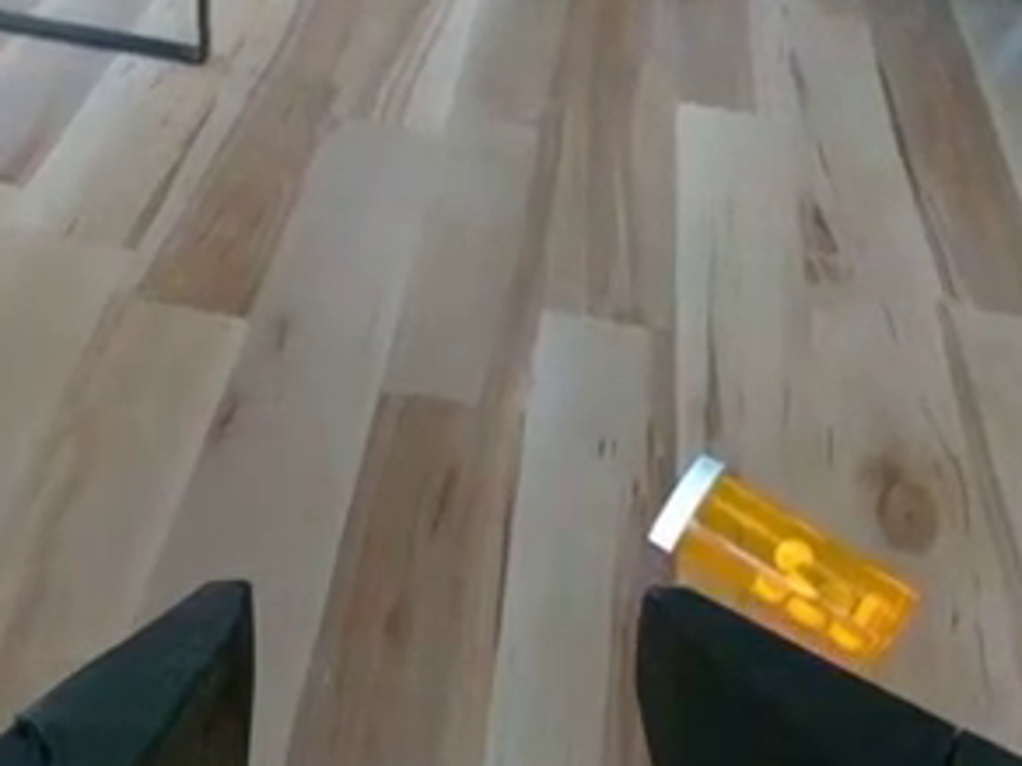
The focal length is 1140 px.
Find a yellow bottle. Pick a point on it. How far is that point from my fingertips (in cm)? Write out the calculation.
Where the fingertips would meet: at (470, 641), depth ~ 11.0 cm
Yellow bottle: at (764, 561), depth ~ 29.2 cm
Forward = object depth - fingertip depth = 29.2 - 11.0 = 18.2 cm
Right of the fingertips ~ 9.3 cm
Down from the fingertips ~ 1.1 cm
Distance = sqrt(forward**2 + right**2 + down**2) = sqrt(18.2**2 + 9.3**2 + 1.1**2) = 20.5 cm
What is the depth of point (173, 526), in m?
0.300
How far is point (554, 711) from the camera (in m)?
0.272
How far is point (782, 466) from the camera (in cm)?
33.1
